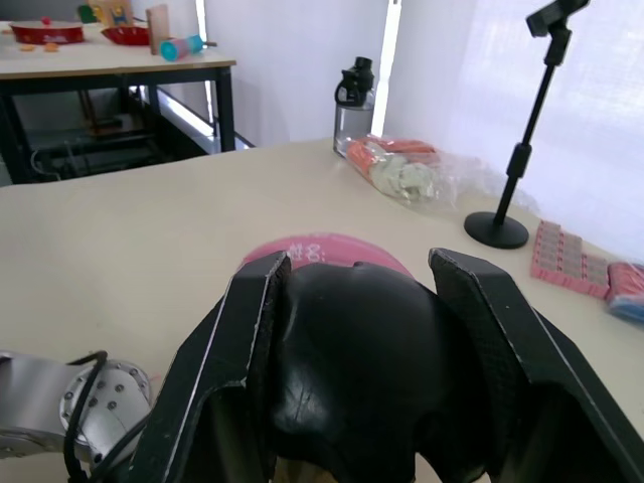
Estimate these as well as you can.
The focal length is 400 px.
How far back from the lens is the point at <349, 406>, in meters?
0.060 m or so.
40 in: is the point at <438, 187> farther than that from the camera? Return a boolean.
False
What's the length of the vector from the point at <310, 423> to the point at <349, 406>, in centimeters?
Approximately 0.7 cm.
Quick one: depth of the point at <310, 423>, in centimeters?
About 6.1 cm from the camera.
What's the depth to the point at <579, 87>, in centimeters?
Close to 60.4 cm.
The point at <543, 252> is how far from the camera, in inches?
22.4 in, roughly.
